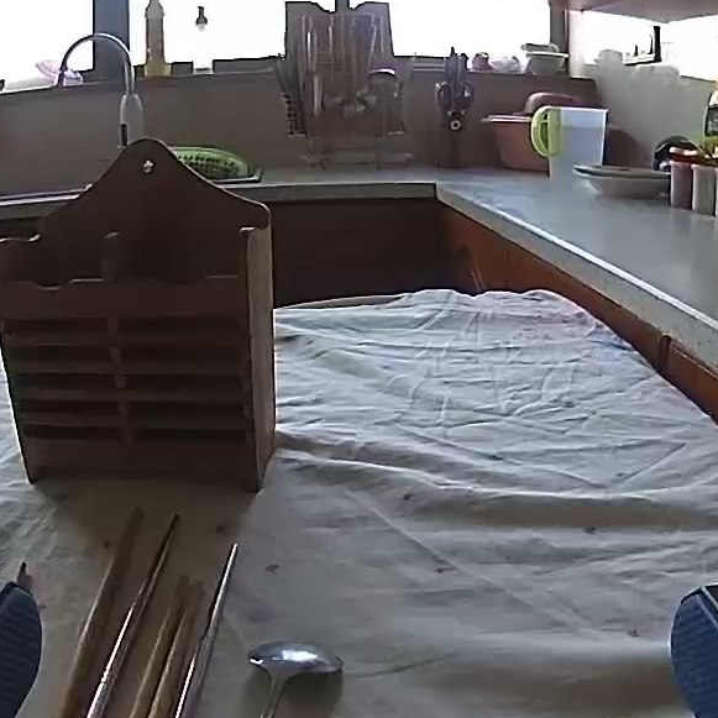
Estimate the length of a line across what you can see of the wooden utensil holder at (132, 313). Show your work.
Real span ≈ 15.1 cm
Edges: (127, 148), (135, 476)
Span in pixels = √((135 - 127)² + (476 - 148)²) = 328 px
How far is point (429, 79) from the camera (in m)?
1.46
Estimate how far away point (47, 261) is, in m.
0.33
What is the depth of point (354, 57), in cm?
163.9
